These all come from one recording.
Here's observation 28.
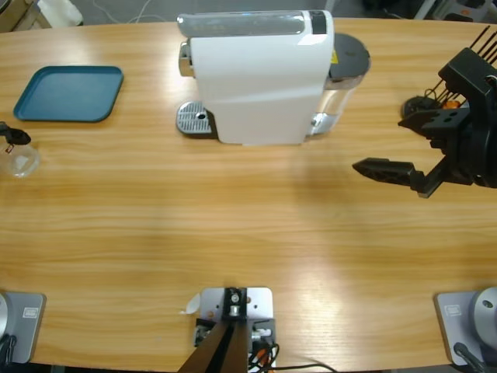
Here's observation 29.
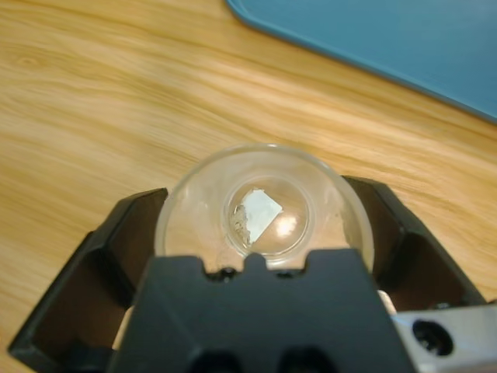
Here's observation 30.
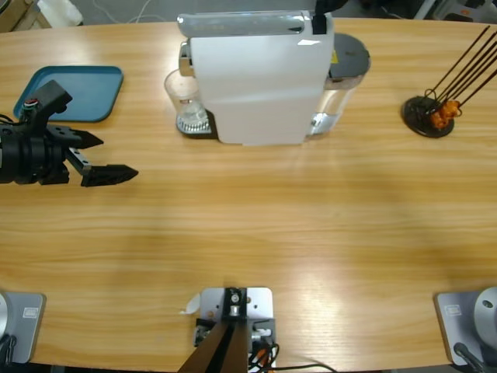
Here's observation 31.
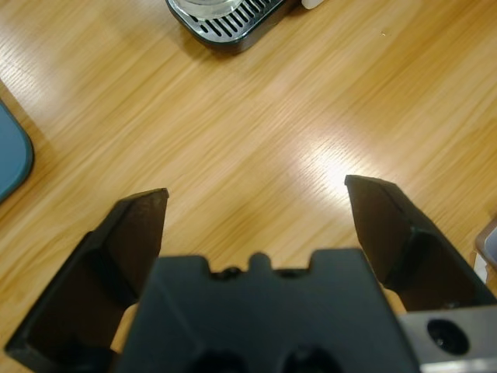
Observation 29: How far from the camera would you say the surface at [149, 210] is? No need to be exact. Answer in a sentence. From the lens, the surface at [149, 210] is about 10 cm away.
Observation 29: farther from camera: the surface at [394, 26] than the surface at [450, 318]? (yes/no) yes
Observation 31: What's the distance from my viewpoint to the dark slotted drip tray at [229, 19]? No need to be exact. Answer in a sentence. The distance from the camera to the dark slotted drip tray at [229, 19] comes out to 19 cm.
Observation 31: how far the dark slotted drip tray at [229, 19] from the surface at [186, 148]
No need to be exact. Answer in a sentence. A straight line from the dark slotted drip tray at [229, 19] to the surface at [186, 148] would be 11 cm long.
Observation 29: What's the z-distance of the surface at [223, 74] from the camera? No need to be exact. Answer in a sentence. The camera is separated from the surface at [223, 74] by 16 cm.
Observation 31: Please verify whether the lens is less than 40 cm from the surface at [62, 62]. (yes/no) yes
